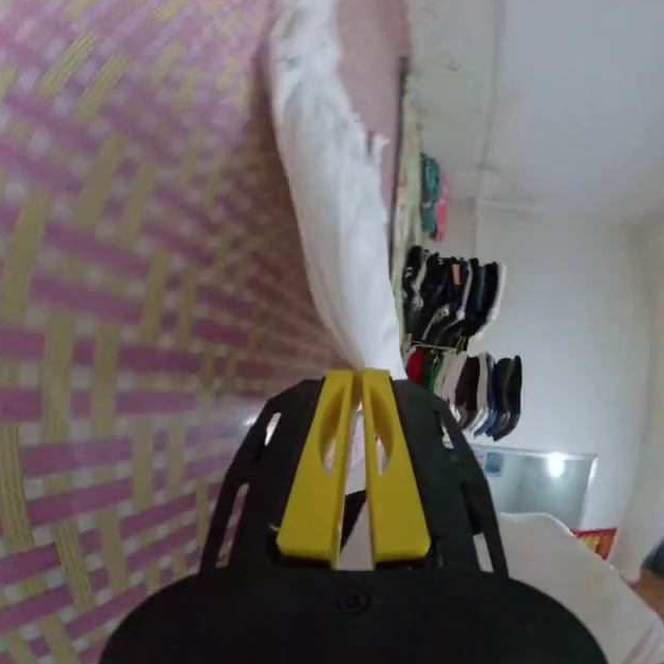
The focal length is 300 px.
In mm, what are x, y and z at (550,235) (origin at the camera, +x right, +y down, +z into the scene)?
(2248, -1093, 2519)

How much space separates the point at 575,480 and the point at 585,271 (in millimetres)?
2323

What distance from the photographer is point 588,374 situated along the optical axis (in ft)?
7.329

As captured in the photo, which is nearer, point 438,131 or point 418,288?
point 418,288

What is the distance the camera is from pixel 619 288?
7.207 ft

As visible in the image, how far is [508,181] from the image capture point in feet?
7.650

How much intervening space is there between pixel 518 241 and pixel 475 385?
2.206 m

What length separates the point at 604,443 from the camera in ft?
6.774

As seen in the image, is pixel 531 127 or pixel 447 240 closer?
pixel 531 127

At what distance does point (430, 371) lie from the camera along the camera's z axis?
1.362m

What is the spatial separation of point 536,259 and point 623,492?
2772mm

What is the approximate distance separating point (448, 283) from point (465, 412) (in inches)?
25.23

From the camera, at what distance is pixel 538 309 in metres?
2.483

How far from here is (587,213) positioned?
229.1 centimetres

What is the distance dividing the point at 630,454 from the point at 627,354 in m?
1.102

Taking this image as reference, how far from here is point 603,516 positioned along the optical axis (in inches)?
75.48

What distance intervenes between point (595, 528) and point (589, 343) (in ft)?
6.919

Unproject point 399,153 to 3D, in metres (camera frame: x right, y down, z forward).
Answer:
(0.315, -0.918, 1.353)

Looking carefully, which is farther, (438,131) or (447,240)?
(447,240)

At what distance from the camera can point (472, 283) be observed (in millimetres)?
1430

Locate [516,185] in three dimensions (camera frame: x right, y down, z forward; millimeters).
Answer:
(1724, -1488, 2351)
